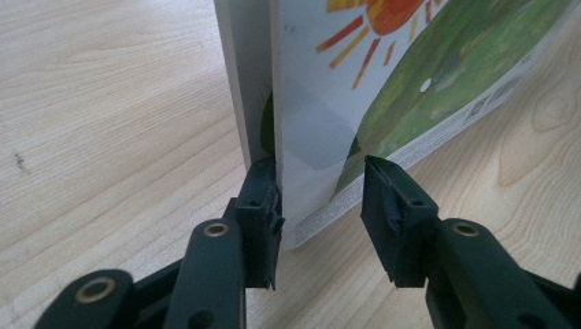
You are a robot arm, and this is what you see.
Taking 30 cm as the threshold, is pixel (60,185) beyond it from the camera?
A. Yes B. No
B
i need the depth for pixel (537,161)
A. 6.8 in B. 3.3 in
A
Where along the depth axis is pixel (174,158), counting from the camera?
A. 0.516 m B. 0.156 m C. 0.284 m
B
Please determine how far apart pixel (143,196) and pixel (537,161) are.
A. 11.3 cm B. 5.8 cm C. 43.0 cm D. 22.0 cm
D
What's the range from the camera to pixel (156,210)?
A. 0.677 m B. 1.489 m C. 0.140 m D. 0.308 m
C
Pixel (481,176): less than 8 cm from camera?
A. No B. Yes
A
